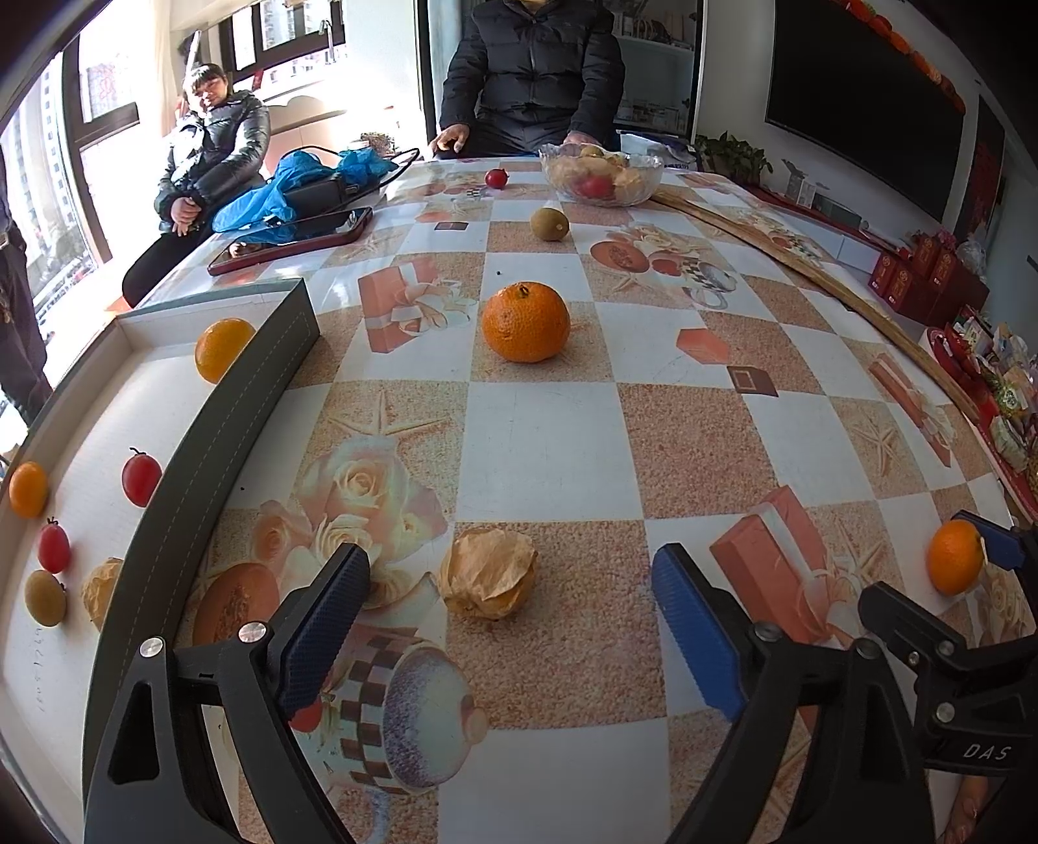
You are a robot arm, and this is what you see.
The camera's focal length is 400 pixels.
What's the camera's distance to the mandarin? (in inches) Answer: about 6.1 inches
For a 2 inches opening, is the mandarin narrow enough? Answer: yes
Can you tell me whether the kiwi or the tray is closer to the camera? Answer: the tray
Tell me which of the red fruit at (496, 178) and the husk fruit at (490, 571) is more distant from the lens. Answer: the red fruit
